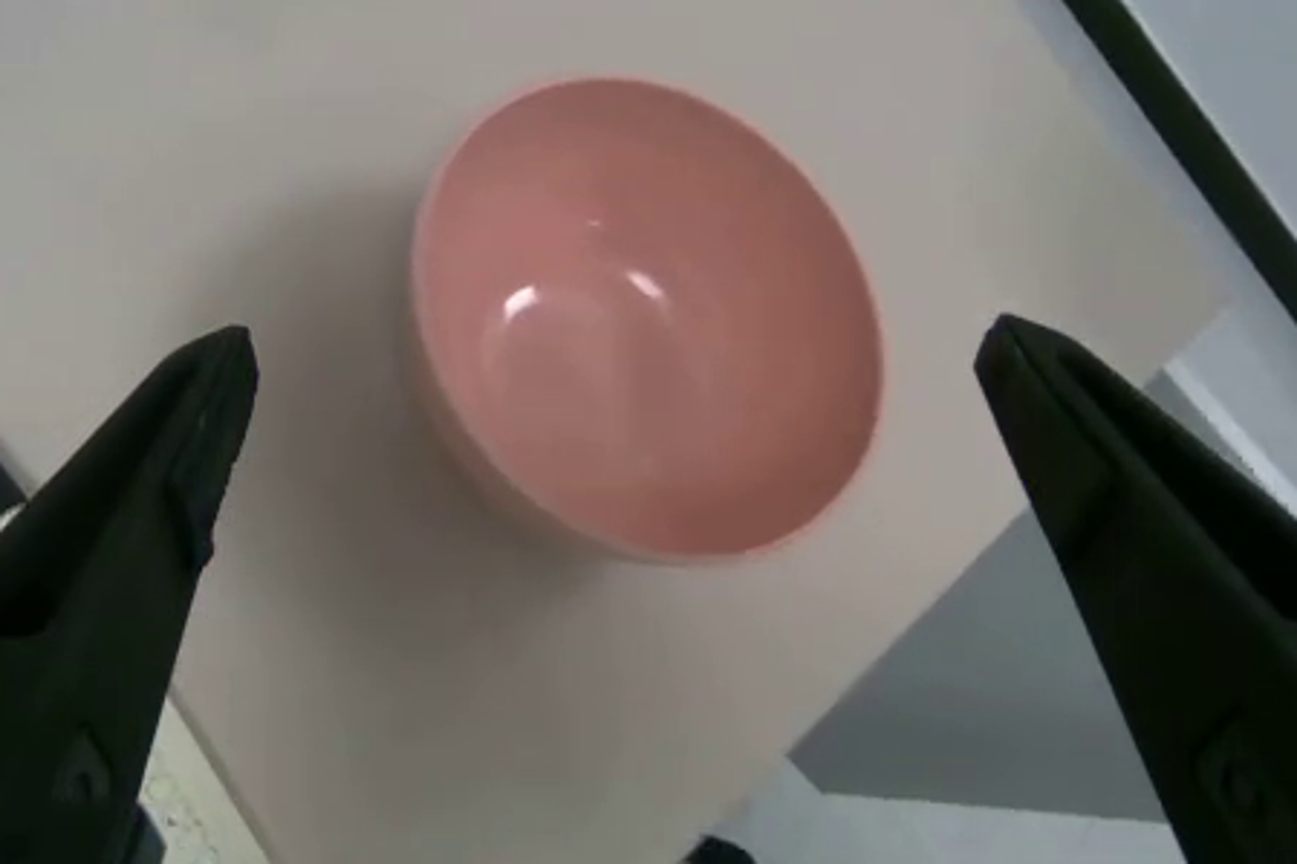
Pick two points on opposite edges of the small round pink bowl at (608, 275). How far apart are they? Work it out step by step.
Real size ≈ 15.0 cm
Edges: (483, 125), (811, 518)
Apparent size = √((811 − 483)² + (518 − 125)²) = 512 px
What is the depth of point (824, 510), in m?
0.265
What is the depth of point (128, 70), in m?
0.317
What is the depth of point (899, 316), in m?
0.410
